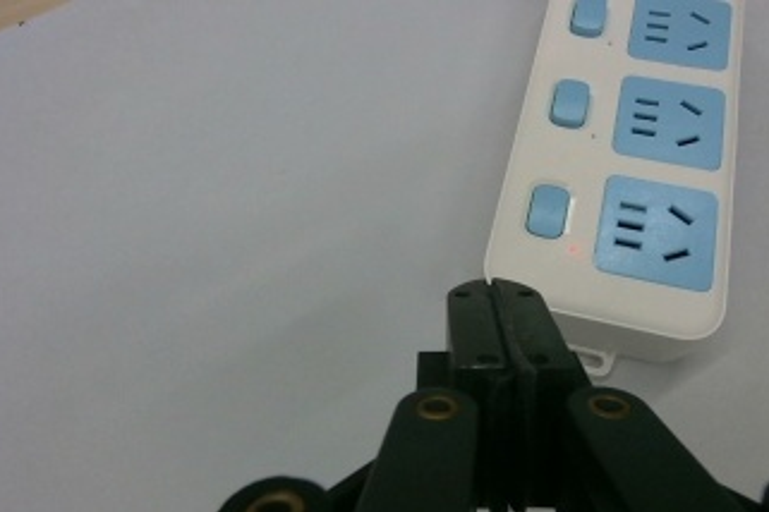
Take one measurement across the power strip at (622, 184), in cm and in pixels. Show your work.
Real size ≈ 7.0 cm
Edge pixels: (506, 178), (731, 191)
Size in the image = √((731 − 506)² + (191 − 178)²) = 225 px
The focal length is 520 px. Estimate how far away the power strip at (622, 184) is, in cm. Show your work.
Distance from the camera = focal length × real size / size in the image = 520 × 7.0 / 225 = 16.2 cm
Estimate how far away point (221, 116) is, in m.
0.22
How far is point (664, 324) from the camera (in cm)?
14.6
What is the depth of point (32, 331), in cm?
18.6
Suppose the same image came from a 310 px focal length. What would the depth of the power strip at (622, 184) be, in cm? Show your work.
Distance from the camera = focal length × real size / size in the image = 310 × 7.0 / 225 = 9.6 cm
